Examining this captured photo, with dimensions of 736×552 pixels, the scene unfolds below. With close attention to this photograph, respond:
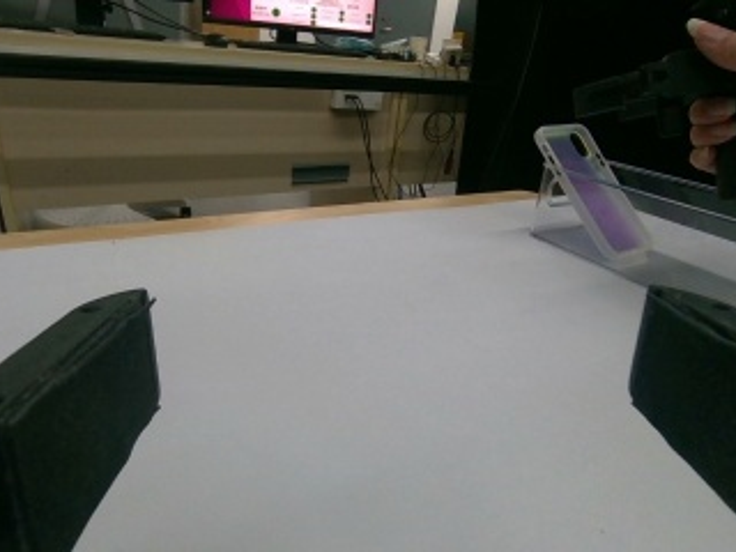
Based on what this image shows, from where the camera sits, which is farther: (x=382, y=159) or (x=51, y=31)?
(x=382, y=159)

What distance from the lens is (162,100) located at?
1307 mm

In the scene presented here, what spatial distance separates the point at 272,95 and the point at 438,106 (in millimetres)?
620

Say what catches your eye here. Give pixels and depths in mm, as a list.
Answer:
- case (594, 192): 473 mm

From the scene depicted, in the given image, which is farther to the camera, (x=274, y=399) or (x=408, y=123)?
(x=408, y=123)

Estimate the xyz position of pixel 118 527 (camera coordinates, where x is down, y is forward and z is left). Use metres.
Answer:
(0.087, 0.167, 0.086)

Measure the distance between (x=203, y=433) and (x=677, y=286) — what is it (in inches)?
15.55

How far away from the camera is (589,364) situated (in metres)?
0.301

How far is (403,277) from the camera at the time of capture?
1.271 feet

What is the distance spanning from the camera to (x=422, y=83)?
1.325 m

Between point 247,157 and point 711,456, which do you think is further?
point 247,157

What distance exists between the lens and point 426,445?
223 mm

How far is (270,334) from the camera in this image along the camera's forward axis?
0.952ft

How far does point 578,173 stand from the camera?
1.555 ft

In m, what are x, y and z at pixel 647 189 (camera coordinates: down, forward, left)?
(-0.082, 0.486, -0.264)

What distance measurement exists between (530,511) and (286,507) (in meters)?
0.095

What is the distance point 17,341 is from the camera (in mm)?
254

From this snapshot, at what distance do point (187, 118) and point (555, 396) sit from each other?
1348mm
